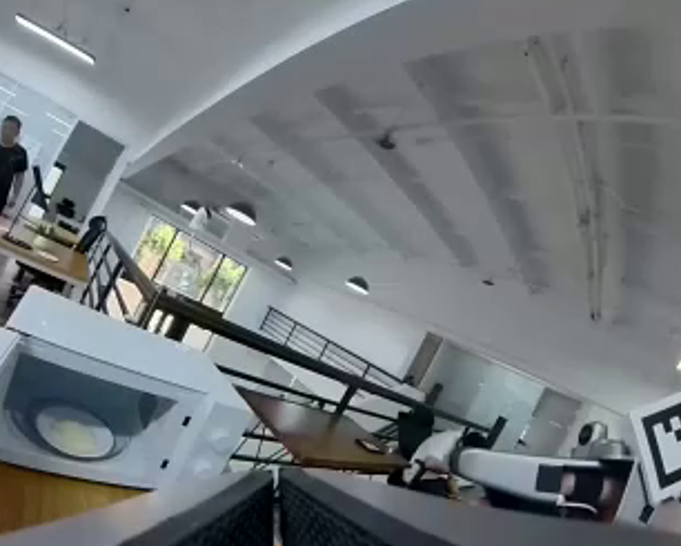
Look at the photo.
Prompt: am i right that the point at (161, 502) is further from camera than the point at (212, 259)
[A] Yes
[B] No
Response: [B]

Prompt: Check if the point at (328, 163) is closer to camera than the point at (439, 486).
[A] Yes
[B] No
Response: [B]

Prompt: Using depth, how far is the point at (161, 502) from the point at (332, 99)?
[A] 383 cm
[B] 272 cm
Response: [A]

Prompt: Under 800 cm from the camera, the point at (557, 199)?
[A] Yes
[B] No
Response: [A]

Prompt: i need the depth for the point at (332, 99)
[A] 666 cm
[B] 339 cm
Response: [B]

